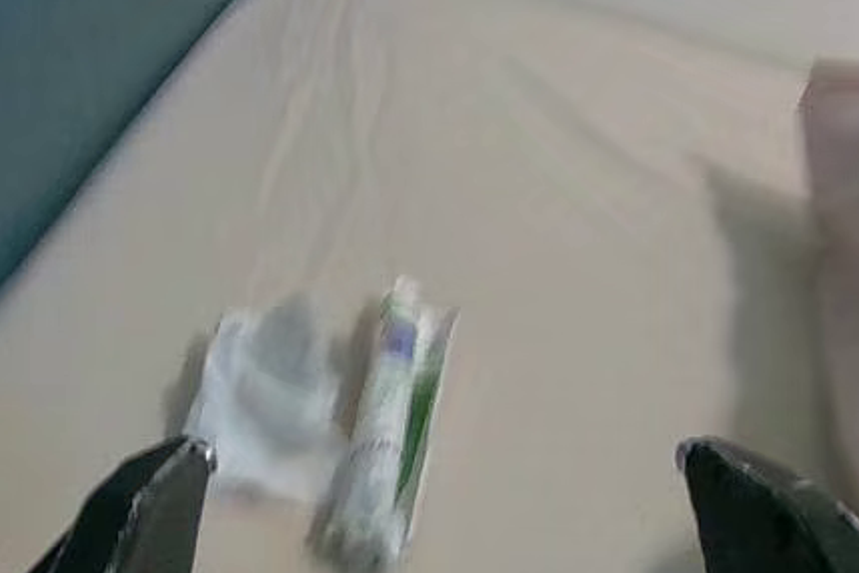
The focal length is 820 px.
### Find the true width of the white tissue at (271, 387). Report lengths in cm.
About 5.0cm across.

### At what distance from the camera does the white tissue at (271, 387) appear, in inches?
Somewhere near 12.1in.

